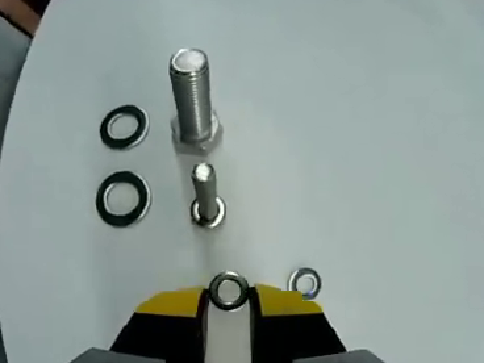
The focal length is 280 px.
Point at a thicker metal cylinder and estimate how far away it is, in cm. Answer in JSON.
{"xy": [190, 62], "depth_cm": 12.1}
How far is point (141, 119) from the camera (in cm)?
18.7
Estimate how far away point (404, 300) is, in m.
0.131
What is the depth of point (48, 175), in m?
0.169
